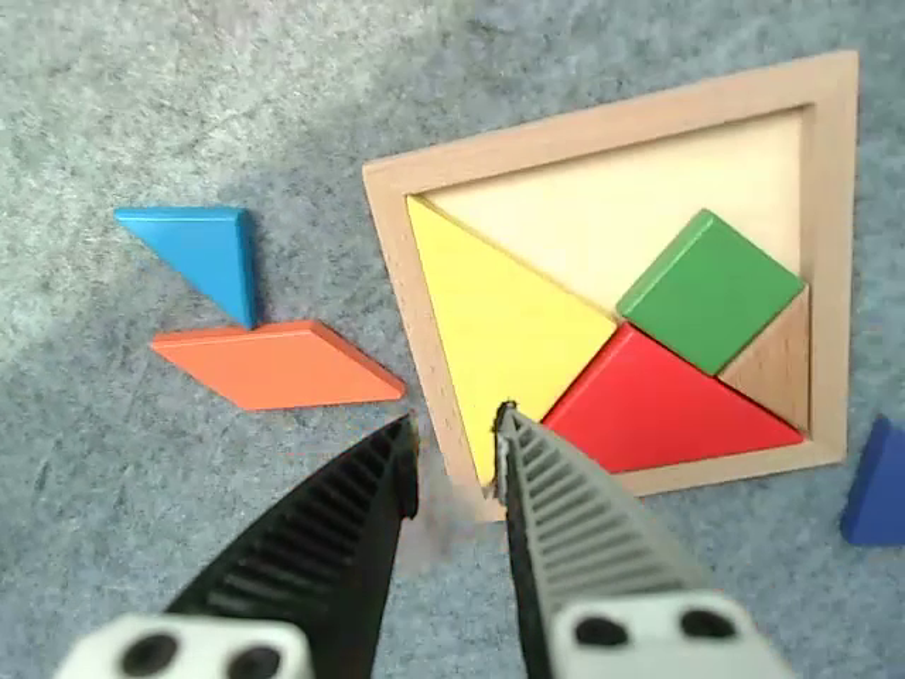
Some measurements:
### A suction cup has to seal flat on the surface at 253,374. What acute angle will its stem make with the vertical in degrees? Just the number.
5

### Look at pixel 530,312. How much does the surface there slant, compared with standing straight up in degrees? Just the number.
89

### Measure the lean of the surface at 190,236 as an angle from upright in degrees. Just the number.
88

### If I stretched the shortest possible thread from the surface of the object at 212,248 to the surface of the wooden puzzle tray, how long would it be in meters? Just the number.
0.033

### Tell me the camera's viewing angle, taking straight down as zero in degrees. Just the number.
24

